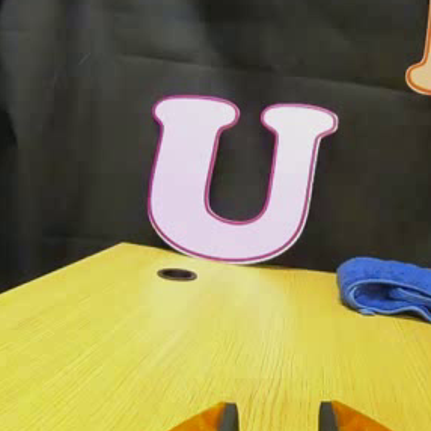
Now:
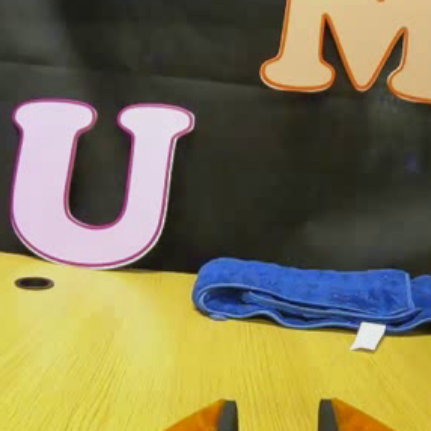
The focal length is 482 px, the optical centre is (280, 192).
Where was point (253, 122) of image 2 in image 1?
[396, 125]
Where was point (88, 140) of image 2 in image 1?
[230, 138]
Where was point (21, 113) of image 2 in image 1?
[162, 108]
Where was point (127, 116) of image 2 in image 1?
[270, 115]
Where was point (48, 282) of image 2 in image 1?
[191, 274]
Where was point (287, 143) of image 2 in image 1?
[427, 147]
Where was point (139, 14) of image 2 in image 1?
[283, 16]
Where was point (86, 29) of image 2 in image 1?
[227, 28]
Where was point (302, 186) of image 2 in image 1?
out of view
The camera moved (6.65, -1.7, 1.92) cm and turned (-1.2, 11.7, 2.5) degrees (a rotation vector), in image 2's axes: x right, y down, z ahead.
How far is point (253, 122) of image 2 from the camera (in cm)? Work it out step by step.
Same point in image 1: (396, 125)
Lens distortion: too large to triangulate
Depth by eye ≈ 72.9 cm
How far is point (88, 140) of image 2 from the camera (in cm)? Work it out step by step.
Same point in image 1: (230, 138)
Lens distortion: too large to triangulate
Depth by eye ≈ 72.3 cm
